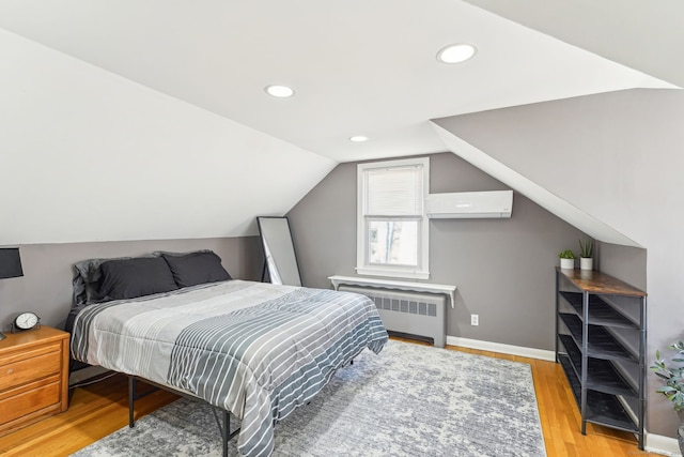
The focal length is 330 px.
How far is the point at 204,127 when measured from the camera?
8.54 ft

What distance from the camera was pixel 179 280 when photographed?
339 cm

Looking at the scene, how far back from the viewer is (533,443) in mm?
2064

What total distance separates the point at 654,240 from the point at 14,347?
4.15 metres

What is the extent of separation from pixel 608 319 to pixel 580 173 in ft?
3.29

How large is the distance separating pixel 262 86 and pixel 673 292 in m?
2.83

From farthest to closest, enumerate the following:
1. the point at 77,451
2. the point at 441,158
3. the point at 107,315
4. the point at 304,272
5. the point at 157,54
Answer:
the point at 304,272 → the point at 441,158 → the point at 107,315 → the point at 77,451 → the point at 157,54

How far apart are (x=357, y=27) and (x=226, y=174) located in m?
2.28

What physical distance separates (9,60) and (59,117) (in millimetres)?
407

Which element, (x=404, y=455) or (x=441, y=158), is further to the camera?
(x=441, y=158)

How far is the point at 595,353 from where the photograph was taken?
2.17 metres

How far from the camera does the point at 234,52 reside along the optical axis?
167cm

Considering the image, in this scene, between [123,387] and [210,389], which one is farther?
[123,387]

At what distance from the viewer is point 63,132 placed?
203 cm

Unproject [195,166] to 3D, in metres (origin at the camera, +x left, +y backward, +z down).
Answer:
(1.33, -2.95, -0.56)

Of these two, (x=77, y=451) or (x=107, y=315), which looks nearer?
(x=77, y=451)

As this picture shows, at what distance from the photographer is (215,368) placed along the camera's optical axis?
1.84 m

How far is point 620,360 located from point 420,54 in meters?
2.27

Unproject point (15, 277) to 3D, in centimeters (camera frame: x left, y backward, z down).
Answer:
(239, -239, 36)

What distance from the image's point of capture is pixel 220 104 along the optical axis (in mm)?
2352

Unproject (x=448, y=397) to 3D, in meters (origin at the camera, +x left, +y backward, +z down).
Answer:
(-0.85, -2.61, 1.35)

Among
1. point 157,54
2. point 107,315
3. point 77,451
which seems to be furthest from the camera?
point 107,315

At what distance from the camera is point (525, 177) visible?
2359 millimetres
